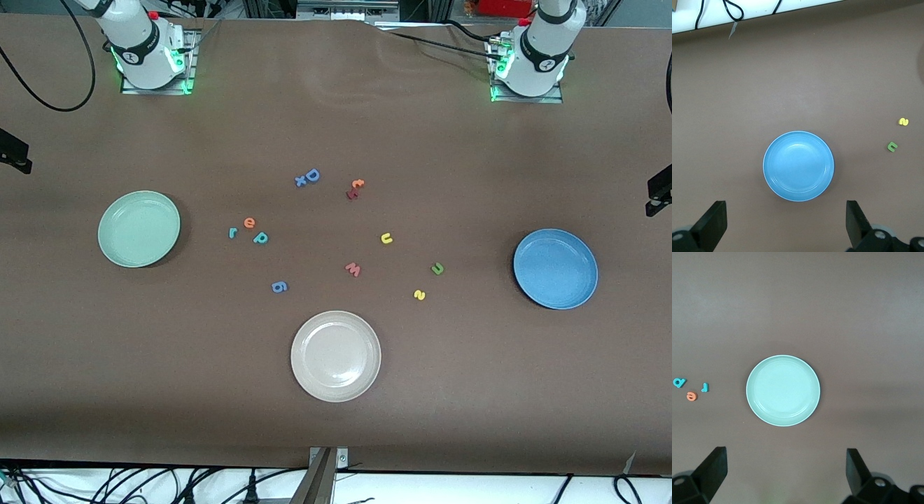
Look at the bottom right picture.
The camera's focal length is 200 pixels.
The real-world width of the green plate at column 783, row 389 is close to 20.0 centimetres.
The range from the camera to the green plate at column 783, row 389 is 56.8 centimetres.
